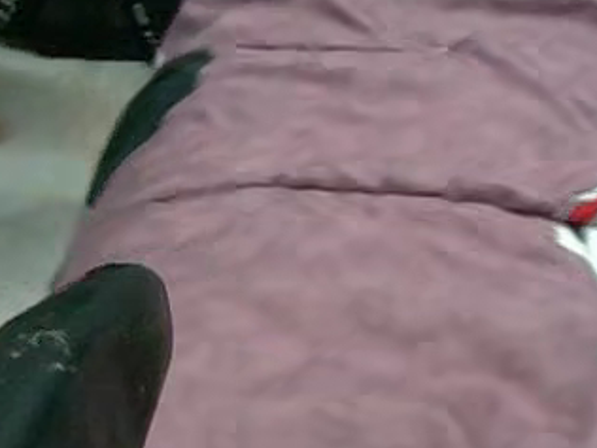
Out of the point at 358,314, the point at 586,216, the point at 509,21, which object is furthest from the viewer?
the point at 509,21

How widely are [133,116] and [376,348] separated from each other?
0.23 metres

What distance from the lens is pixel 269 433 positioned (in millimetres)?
235

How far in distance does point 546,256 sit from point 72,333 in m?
0.25

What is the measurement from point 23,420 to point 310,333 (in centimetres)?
20.2

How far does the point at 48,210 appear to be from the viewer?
932mm

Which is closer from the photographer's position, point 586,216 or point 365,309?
point 365,309

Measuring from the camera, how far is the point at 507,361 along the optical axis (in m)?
0.25

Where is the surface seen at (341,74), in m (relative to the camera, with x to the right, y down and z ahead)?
(0.023, -0.078, 0.404)

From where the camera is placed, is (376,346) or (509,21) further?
(509,21)

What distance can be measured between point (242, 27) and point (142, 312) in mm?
377

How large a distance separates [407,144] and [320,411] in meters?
0.16

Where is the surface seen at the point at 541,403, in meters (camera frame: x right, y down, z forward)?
(0.077, 0.057, 0.237)

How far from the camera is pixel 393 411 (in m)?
0.24

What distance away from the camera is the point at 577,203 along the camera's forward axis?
12.63 inches

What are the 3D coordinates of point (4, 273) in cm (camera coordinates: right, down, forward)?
(-32.0, 5.5, 87.2)

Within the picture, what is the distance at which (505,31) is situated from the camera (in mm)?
456

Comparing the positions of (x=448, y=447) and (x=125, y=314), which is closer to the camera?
(x=125, y=314)

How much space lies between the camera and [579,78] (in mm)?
424

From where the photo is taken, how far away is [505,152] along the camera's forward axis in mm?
355

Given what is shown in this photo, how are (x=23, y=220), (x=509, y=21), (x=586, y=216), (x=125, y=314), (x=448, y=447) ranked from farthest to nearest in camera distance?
(x=23, y=220), (x=509, y=21), (x=586, y=216), (x=448, y=447), (x=125, y=314)

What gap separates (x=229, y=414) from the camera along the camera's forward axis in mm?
242

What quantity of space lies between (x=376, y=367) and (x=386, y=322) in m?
0.02
